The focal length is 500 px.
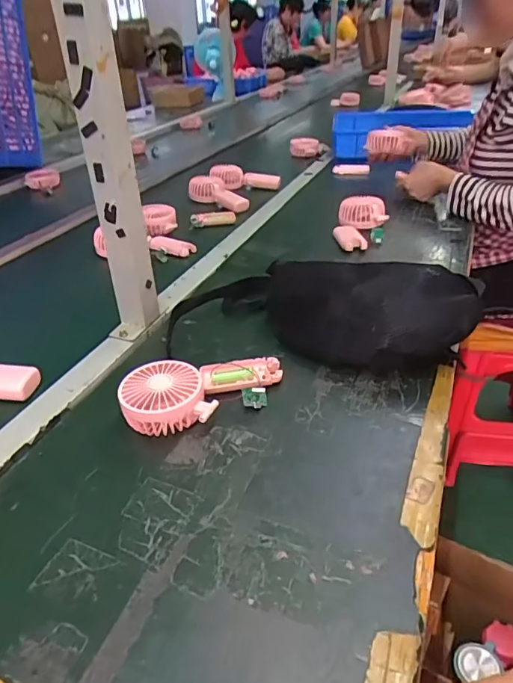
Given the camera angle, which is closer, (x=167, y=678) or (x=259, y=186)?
(x=167, y=678)

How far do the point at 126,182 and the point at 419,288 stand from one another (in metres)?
0.357

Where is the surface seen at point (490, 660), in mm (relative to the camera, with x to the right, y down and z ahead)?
(326, 447, 694)

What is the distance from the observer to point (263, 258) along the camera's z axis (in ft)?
2.781

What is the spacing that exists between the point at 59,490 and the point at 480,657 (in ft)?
2.110

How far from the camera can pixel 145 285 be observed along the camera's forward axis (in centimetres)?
64.7

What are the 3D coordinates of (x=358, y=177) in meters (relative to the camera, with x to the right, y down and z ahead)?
(0.261, -0.420, 1.270)

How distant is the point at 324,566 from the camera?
15.24 inches

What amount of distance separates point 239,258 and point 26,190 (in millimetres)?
689

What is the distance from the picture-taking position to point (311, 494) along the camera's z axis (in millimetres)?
444

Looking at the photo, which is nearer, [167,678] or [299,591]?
[167,678]

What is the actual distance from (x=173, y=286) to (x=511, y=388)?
3.950 ft

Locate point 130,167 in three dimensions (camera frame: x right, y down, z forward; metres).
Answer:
(-0.144, -0.199, 0.567)

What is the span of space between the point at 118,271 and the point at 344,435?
348 millimetres

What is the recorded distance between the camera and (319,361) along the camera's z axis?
1.984ft

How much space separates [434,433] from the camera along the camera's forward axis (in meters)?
0.498

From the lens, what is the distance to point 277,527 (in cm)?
41.8

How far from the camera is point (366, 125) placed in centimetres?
141.9

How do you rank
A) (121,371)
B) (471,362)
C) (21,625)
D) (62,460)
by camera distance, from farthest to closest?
1. (471,362)
2. (121,371)
3. (62,460)
4. (21,625)

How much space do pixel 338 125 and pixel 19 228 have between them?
862mm

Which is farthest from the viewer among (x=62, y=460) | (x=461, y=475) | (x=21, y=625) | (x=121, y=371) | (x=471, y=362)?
(x=461, y=475)

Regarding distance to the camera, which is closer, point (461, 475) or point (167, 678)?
point (167, 678)

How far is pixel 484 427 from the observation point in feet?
3.921
